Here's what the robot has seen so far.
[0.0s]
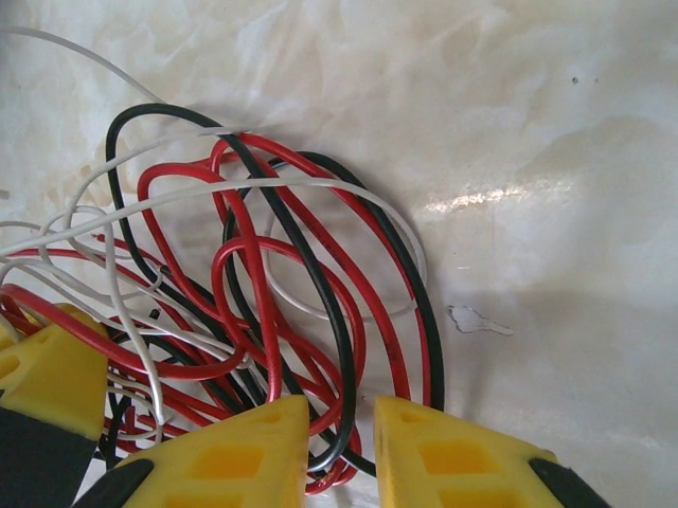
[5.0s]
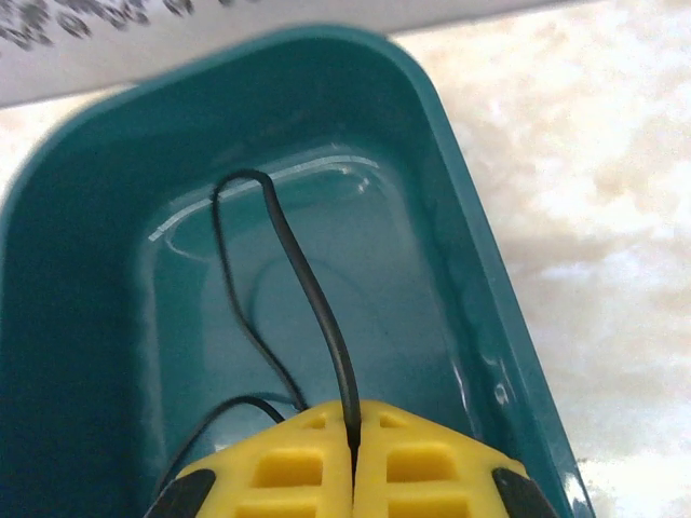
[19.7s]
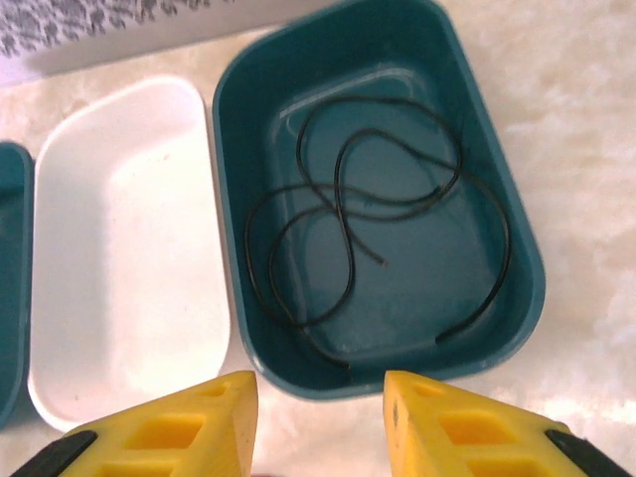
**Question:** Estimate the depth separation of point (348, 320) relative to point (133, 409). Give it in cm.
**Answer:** Measured from the camera, point (348, 320) sits behind point (133, 409) by 19.9 cm.

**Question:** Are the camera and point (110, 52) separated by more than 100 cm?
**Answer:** No

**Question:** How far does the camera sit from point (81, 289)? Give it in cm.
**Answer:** From the viewpoint of this photo, point (81, 289) is 32.2 cm away.

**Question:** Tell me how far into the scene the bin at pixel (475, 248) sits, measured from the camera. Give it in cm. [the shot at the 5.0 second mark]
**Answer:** The camera is separated from the bin at pixel (475, 248) by 11.3 cm.

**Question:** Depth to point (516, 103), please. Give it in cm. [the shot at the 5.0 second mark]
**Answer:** Point (516, 103) is at a depth of 19.1 cm.

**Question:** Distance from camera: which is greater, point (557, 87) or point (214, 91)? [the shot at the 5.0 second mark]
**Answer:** Of point (557, 87) and point (214, 91), the more distant from the viewpoint is point (557, 87).

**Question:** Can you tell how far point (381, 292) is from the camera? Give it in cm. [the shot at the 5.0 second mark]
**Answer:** The photo places point (381, 292) at a depth of 17.8 cm.

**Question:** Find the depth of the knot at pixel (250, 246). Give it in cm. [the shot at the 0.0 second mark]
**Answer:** The knot at pixel (250, 246) has a depth from the camera of 11.0 cm.

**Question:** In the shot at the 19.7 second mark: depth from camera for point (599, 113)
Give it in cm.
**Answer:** Along the camera's viewing axis, point (599, 113) is 25.5 cm out.

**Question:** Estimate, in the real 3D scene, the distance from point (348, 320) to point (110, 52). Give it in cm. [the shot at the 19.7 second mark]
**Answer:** The straight-line distance between point (348, 320) and point (110, 52) is 37.7 cm.

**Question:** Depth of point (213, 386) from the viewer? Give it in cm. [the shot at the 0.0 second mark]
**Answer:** The camera depth at point (213, 386) is 14.8 cm.

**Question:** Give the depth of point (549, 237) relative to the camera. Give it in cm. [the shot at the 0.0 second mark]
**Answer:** The z-distance from the camera to point (549, 237) is 9.4 cm.

